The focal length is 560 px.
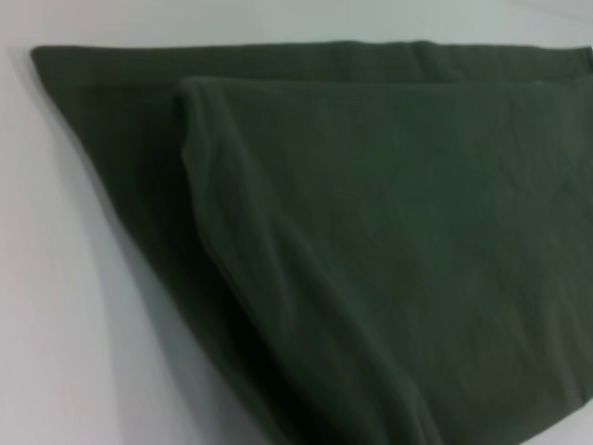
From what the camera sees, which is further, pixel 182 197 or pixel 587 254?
pixel 587 254

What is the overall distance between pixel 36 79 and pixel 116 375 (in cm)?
12.4

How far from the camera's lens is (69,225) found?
211 millimetres

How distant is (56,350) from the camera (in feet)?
0.622

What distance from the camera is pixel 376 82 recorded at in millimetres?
352

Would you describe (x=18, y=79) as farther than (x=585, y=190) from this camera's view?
No

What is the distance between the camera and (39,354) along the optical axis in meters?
0.186

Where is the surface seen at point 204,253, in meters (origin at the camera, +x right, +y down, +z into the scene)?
(-0.035, 0.011, 0.232)

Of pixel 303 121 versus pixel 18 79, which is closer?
pixel 18 79

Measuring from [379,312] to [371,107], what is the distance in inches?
5.14

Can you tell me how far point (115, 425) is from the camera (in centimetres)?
18.8

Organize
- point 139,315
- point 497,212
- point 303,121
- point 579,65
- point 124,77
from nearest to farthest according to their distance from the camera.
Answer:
1. point 139,315
2. point 124,77
3. point 303,121
4. point 497,212
5. point 579,65

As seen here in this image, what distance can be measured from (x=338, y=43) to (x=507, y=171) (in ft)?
0.469

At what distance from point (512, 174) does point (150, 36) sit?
252mm

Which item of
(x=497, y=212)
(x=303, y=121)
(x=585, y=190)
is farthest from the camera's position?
(x=585, y=190)

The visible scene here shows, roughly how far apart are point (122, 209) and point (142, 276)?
0.028 meters

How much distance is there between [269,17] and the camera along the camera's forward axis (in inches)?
12.89

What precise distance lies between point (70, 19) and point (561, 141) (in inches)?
14.26

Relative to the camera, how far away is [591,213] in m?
0.421

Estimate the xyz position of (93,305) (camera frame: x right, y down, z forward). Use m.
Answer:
(-0.070, 0.028, 0.202)

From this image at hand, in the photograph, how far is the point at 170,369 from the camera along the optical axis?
0.206 m

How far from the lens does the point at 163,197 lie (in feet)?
0.770

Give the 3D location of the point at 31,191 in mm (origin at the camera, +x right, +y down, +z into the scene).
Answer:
(-95, -13, 209)
